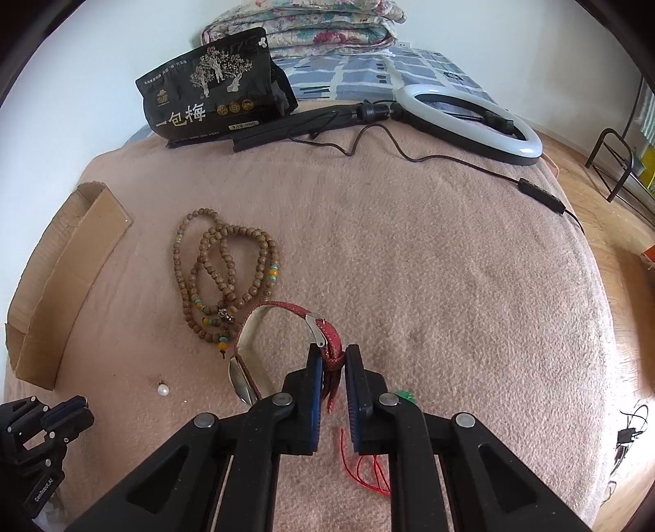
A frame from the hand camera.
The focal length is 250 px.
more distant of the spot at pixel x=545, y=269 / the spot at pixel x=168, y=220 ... The spot at pixel x=168, y=220.
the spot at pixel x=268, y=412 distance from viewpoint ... 71mm.
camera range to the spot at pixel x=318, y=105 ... 319mm.
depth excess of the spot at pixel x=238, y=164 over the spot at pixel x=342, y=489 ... 150mm.
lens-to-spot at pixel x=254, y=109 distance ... 252mm.
